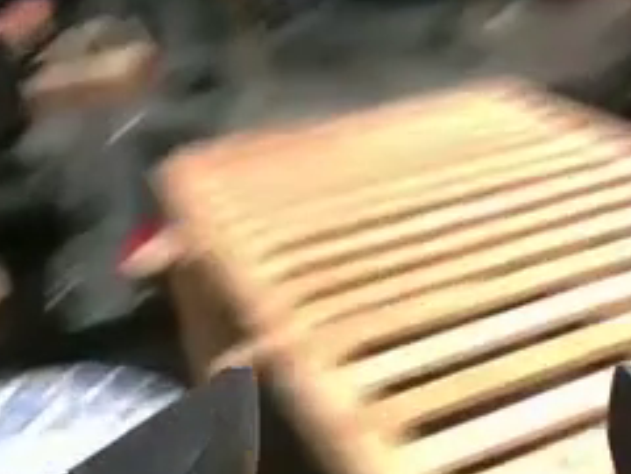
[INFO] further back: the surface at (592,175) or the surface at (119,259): the surface at (119,259)
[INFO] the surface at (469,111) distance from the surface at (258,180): 5.5 inches
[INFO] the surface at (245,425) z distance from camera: 3.7 inches
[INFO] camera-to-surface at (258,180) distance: 17.2 inches
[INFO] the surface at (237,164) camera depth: 18.1 inches
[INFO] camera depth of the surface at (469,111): 19.5 inches
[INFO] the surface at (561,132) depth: 17.7 inches
